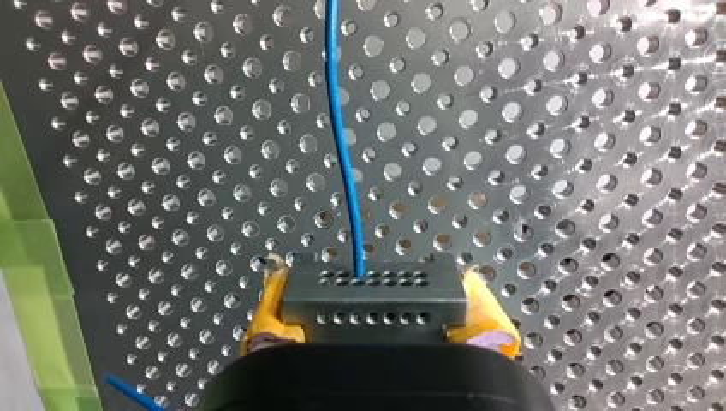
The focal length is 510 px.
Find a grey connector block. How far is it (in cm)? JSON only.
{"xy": [374, 286], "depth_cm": 11.7}
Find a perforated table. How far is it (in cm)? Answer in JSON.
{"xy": [555, 172], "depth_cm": 25.0}
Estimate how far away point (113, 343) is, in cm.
30.7
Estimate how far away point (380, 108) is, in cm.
25.1
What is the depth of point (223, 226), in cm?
27.8
